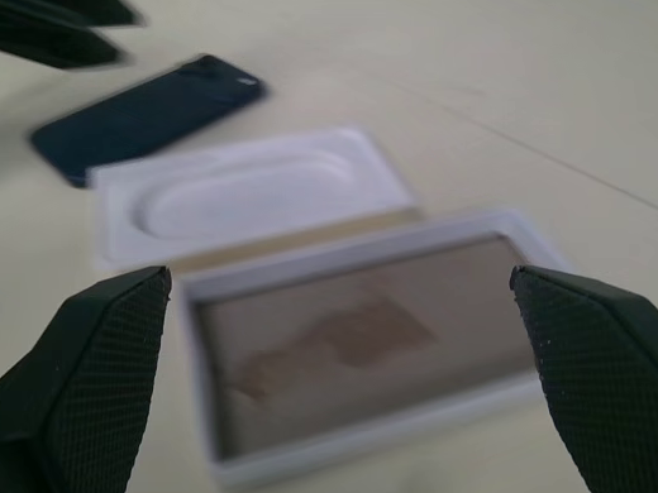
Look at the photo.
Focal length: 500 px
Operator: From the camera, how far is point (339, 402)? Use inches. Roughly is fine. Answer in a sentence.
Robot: Point (339, 402) is at a depth of 8 inches.
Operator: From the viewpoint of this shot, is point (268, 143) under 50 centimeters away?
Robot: yep
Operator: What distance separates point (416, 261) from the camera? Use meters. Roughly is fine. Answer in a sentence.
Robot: The depth of point (416, 261) is 0.25 meters.
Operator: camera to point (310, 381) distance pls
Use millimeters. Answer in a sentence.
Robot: Point (310, 381) lies at roughly 206 millimeters from the camera.
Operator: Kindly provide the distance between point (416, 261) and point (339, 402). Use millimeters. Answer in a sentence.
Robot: The direct distance between point (416, 261) and point (339, 402) works out to 87 millimeters.
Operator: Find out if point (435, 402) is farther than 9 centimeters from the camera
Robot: yep
